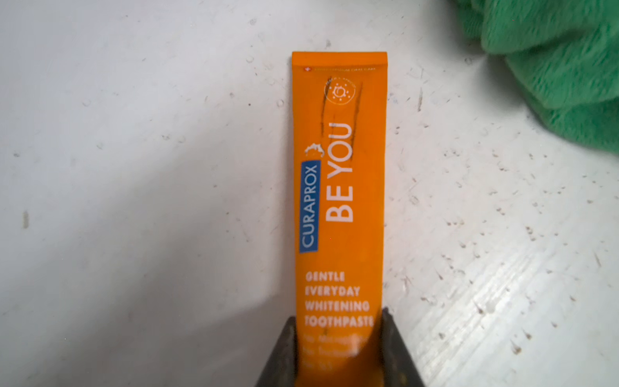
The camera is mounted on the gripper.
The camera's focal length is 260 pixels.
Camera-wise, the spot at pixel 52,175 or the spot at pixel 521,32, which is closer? The spot at pixel 521,32 sits closer.
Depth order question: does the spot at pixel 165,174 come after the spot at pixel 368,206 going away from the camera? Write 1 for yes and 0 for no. 1
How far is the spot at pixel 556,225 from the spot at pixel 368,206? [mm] Estimated: 81 mm.
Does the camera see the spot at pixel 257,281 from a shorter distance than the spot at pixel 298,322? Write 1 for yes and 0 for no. 0
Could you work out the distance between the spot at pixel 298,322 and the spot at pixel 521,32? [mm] Estimated: 127 mm.
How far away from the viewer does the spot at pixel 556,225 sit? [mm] It's 99 mm away.
